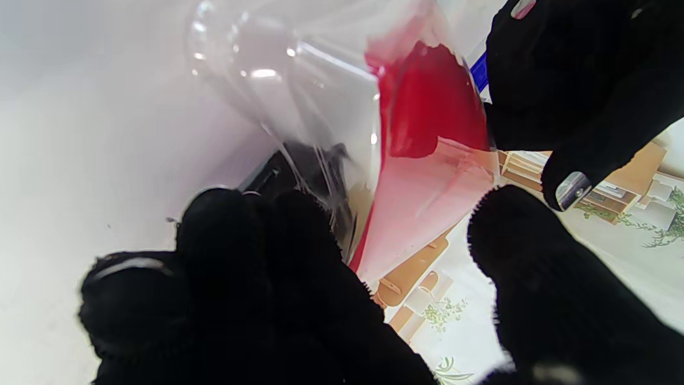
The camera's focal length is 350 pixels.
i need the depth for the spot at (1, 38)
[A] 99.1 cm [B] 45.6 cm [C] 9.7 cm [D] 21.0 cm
C

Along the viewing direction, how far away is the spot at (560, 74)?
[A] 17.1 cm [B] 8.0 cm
A

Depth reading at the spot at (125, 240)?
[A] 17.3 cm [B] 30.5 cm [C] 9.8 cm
A

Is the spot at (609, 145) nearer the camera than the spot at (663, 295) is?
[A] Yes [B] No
A

